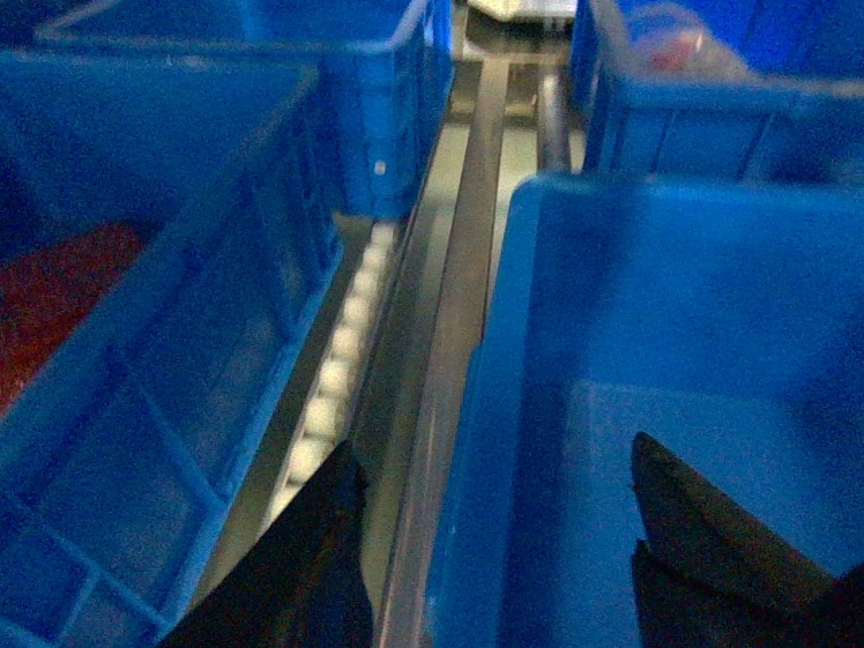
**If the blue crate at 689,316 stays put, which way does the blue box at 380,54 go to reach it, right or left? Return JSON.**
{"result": "right"}

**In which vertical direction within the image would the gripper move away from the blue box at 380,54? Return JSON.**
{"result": "down"}

